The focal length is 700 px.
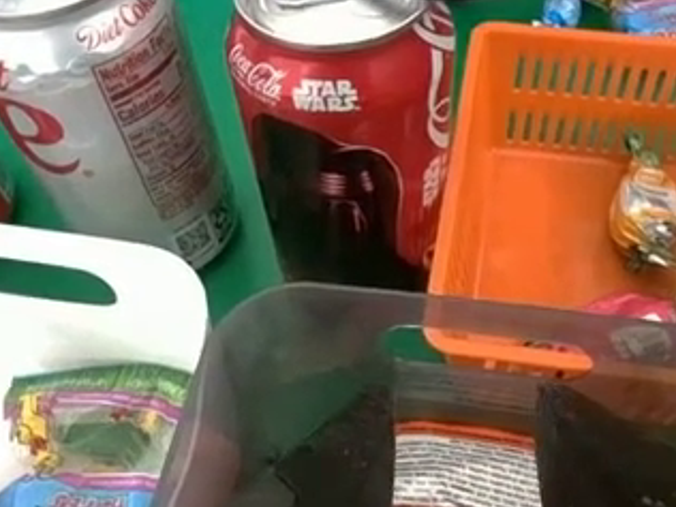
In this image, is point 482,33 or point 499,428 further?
point 482,33

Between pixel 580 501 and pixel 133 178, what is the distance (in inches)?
7.41

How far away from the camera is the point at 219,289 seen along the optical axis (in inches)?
11.08

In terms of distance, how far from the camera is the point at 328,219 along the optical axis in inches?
8.57

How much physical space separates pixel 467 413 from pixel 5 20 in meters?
0.173

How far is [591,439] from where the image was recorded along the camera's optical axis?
0.263ft

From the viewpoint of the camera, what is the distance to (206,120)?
250 mm

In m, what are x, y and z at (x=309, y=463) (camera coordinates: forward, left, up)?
(0.076, 0.003, -0.023)

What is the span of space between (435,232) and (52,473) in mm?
148

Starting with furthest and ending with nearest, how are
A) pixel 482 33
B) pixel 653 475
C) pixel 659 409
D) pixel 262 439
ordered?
1. pixel 482 33
2. pixel 262 439
3. pixel 659 409
4. pixel 653 475

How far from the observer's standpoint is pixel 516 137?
12.08 inches

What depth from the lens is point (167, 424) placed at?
8.66 inches

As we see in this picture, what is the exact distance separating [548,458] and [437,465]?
0.377 feet

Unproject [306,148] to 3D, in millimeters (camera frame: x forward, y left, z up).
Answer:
(196, 8, 29)

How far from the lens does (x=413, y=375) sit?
20.3 centimetres

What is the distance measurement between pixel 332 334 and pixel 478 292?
97 millimetres

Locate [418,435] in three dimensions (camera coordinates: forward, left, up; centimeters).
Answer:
(21.2, -2.5, -5.7)

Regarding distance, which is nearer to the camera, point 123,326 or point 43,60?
point 43,60

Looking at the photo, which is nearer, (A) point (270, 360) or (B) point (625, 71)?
(A) point (270, 360)

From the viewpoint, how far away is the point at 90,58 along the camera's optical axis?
7.85 inches

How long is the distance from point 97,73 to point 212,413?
0.102 m

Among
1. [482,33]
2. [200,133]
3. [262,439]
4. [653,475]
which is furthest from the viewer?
[482,33]

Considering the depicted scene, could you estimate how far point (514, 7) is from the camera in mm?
380
